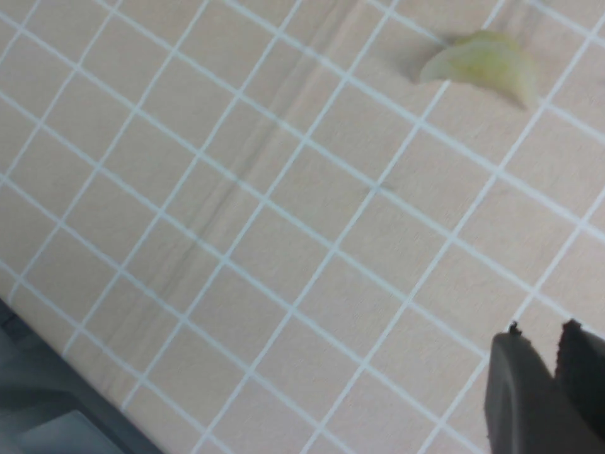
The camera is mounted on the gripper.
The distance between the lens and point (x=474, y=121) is 0.30 meters.
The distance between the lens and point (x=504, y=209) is 0.29 meters.
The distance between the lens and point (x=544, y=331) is 0.28 meters.
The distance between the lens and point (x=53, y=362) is 0.61 meters.
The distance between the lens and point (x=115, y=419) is 0.58 meters.
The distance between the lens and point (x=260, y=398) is 0.31 meters.
